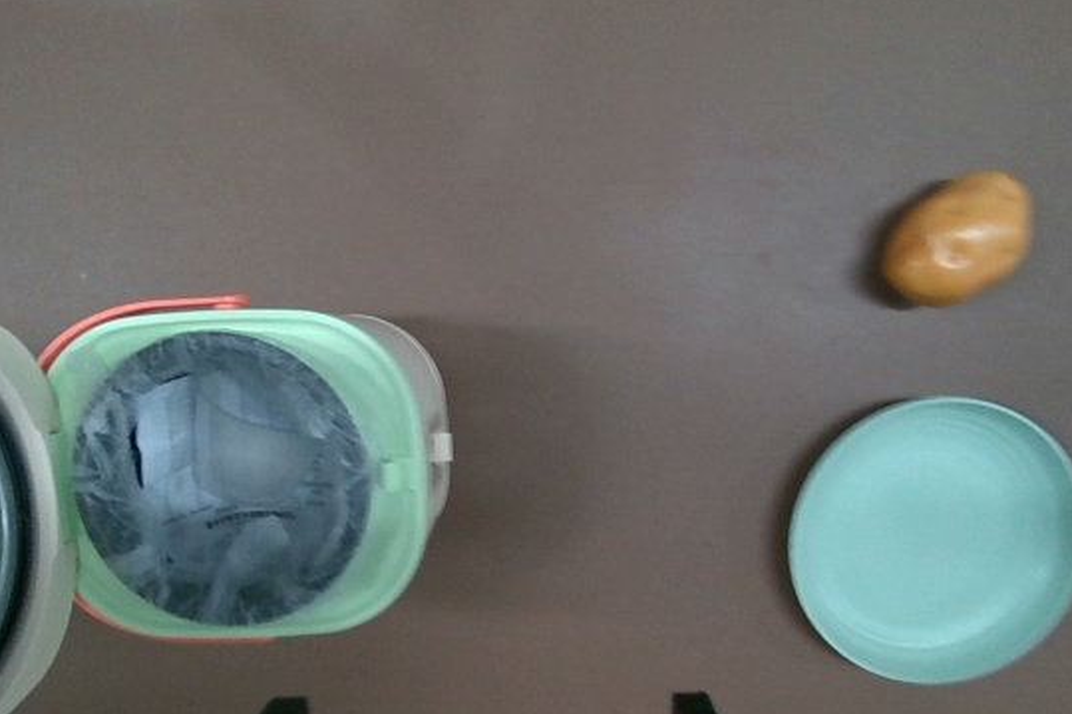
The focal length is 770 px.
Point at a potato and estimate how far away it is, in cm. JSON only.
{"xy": [959, 243], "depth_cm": 45.0}
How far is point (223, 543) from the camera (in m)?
0.349
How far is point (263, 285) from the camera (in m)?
0.512
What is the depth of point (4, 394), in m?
0.309
